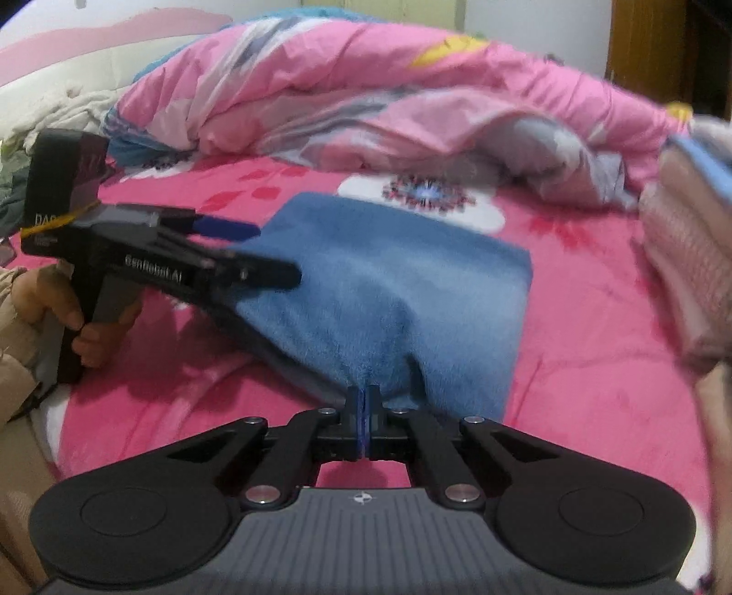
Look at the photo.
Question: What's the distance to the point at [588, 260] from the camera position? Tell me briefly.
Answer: Looks like 36 cm.

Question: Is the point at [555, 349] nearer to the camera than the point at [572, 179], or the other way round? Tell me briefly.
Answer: The nearer one is the point at [555, 349].

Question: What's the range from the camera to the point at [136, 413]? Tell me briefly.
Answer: About 18 cm.

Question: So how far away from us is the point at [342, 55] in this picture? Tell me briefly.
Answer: That's 45 cm.

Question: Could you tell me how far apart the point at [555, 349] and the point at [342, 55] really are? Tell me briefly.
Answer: Roughly 53 cm in a straight line.

